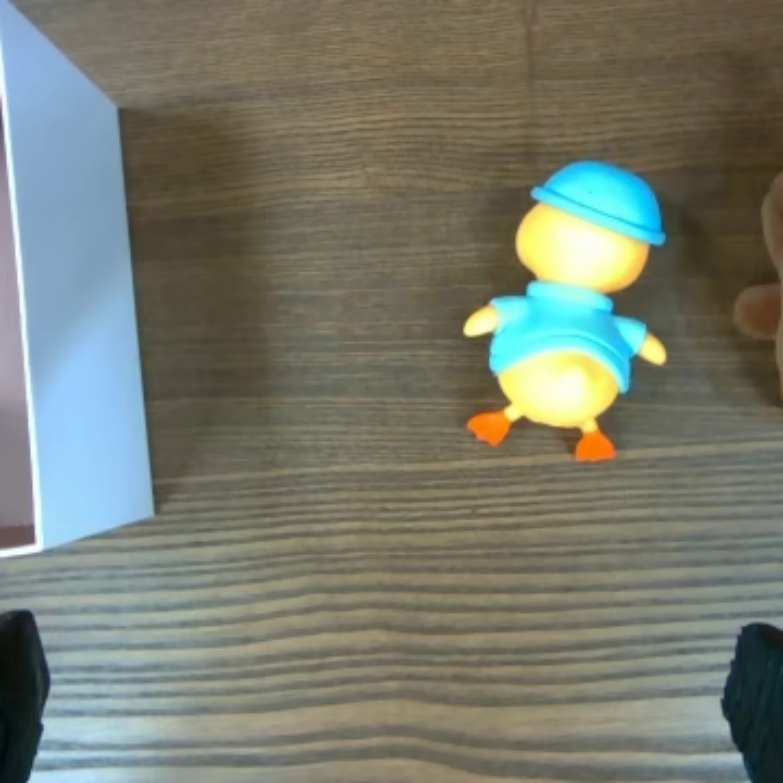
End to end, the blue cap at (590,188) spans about 4.3 cm.
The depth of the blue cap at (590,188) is 26.1 cm.
